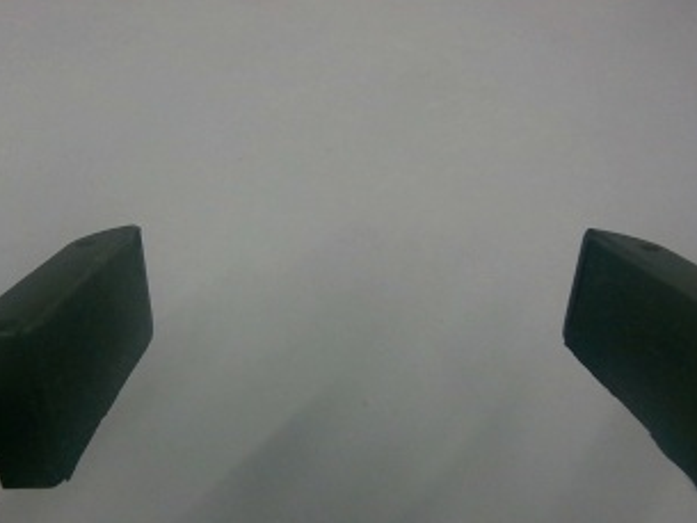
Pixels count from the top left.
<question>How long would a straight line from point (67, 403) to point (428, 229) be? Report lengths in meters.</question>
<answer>0.129m.</answer>
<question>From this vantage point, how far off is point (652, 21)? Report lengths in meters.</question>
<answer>0.272m.</answer>
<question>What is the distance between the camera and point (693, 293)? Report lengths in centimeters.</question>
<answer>7.6cm.</answer>
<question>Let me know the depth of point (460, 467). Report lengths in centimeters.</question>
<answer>12.5cm.</answer>
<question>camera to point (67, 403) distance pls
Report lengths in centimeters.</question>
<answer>6.8cm.</answer>
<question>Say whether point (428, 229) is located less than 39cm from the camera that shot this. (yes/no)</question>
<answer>Yes.</answer>
